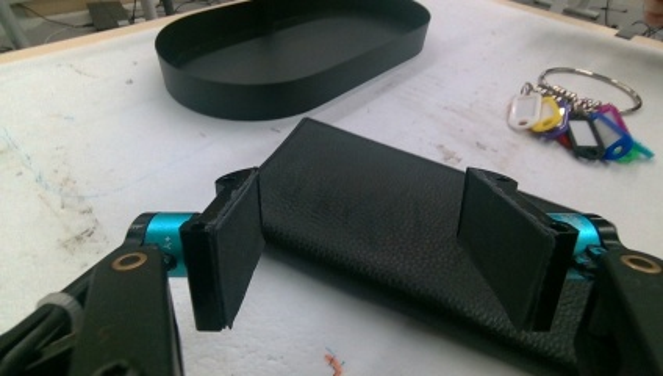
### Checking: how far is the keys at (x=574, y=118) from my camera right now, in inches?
roughly 11in

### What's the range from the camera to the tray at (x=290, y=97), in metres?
roughly 0.25m

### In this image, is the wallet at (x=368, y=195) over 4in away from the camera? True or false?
true

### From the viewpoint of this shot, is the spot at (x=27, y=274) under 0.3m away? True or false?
true

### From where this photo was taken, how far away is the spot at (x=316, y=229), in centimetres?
roughly 16cm

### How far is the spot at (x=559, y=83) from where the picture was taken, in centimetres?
roughly 34cm

